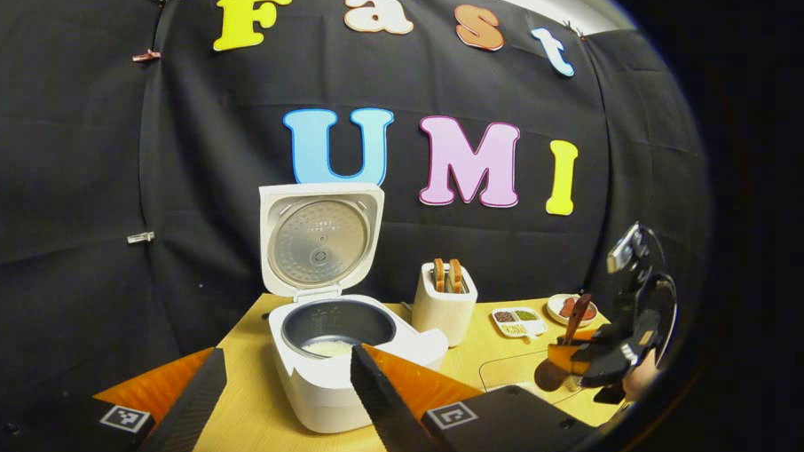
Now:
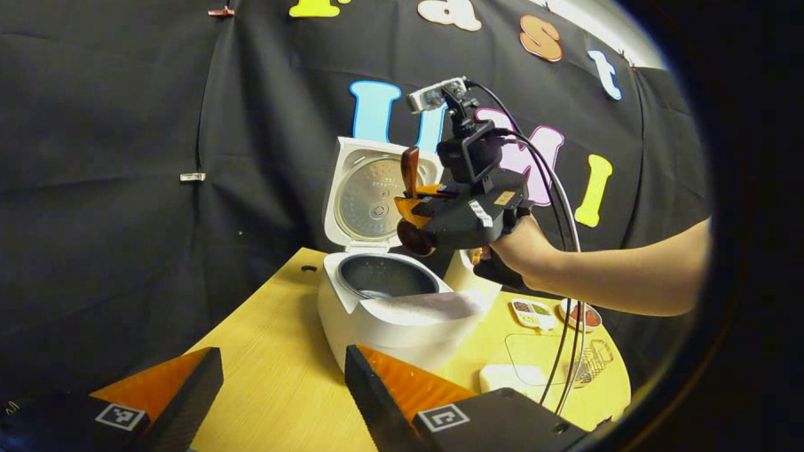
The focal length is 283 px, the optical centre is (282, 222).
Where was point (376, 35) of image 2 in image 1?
[304, 56]
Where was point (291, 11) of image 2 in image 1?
[215, 45]
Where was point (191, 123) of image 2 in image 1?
[131, 180]
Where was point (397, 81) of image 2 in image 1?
[331, 104]
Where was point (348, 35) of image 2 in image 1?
[275, 61]
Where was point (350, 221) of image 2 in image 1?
[290, 272]
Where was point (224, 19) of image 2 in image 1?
[151, 64]
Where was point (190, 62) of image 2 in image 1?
[120, 117]
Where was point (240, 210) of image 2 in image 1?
[195, 261]
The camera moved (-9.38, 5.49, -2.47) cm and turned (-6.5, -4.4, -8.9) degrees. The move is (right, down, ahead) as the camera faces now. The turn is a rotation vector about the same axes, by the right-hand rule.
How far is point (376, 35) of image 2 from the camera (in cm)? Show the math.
Match in image 1: (304, 56)
Lens distortion: too large to triangulate
Depth by eye ≈ 71.6 cm
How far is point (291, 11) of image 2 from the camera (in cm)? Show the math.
Match in image 1: (215, 45)
Lens distortion: too large to triangulate
Depth by eye ≈ 76.2 cm
